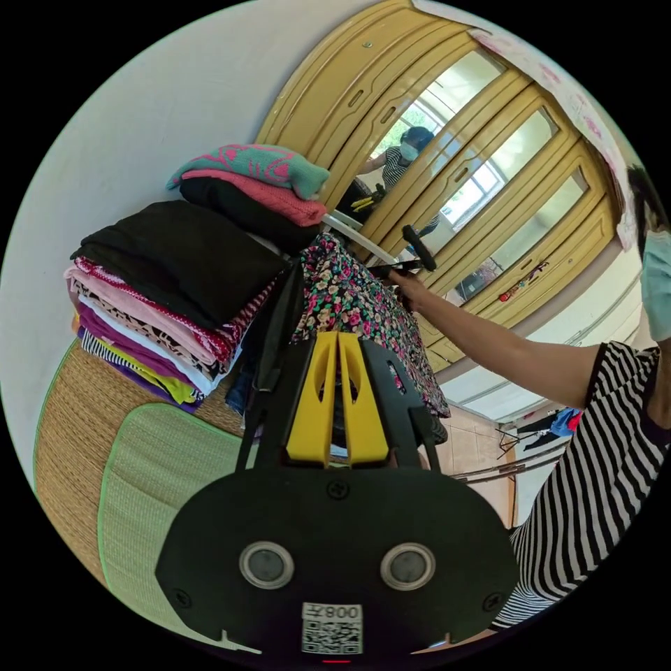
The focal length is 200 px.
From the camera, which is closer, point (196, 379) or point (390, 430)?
point (390, 430)

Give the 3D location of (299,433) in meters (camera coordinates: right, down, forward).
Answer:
(-0.015, 0.034, 0.068)

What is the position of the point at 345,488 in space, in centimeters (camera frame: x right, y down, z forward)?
(0.2, 4.2, 4.7)

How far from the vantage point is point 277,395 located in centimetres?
8.1

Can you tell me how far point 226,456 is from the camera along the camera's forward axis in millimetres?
307

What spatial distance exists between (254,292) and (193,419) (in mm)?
276

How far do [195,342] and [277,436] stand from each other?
170 millimetres

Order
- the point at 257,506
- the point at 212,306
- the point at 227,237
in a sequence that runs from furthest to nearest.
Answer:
1. the point at 227,237
2. the point at 212,306
3. the point at 257,506

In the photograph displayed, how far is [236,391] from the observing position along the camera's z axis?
33.4cm

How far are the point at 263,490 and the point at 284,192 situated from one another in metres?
0.492

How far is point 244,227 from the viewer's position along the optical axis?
36.6 cm

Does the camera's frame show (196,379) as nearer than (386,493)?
No

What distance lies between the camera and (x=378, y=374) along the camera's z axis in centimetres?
9.1

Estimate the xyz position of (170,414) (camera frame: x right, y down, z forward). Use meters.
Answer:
(-0.322, 0.139, 0.278)

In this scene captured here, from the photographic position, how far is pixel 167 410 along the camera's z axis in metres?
0.277

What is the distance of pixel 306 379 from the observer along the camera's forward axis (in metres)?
0.090

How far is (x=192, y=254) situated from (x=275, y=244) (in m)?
0.283

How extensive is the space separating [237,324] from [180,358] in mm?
93

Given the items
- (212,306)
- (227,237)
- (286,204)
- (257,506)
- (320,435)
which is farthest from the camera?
(286,204)

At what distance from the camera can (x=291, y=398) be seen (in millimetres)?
80

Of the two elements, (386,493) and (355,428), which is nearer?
(386,493)

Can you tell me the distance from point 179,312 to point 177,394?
147 mm

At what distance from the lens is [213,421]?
0.325m
